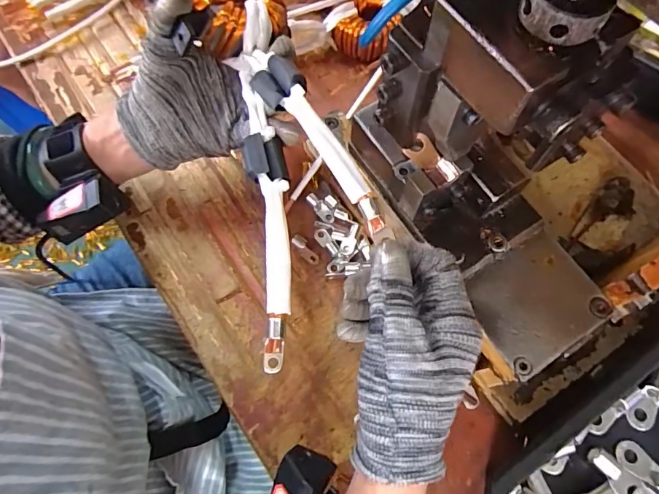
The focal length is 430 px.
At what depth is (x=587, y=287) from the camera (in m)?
0.295

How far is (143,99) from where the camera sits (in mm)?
314

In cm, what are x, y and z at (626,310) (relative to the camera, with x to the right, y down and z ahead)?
(22.9, 4.9, 33.1)

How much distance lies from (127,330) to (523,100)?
0.468 metres

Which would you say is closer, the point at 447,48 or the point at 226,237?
the point at 447,48

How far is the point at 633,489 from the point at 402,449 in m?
0.241

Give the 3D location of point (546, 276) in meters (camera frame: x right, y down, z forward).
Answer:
(0.150, 0.020, 0.298)

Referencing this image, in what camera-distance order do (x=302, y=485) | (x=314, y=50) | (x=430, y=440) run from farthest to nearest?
(x=314, y=50) → (x=302, y=485) → (x=430, y=440)

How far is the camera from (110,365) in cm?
33.8

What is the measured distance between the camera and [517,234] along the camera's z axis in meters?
0.301

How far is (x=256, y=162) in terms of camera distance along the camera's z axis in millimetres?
291

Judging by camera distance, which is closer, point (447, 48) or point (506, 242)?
point (447, 48)

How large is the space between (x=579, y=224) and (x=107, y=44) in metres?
0.528

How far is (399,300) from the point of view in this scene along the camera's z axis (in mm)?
219

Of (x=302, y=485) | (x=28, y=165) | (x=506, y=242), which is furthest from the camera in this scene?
(x=28, y=165)

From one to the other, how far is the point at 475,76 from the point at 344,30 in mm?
316

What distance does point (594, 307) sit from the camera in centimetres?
29.3

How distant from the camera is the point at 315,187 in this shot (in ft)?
1.365

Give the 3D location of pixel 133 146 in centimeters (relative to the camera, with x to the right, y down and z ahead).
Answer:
(-15.3, -7.8, 33.5)

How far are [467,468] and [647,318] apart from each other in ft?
0.640

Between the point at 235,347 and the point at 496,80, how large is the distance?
11.50 inches

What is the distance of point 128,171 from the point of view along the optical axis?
0.352 meters

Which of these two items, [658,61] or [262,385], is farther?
[658,61]
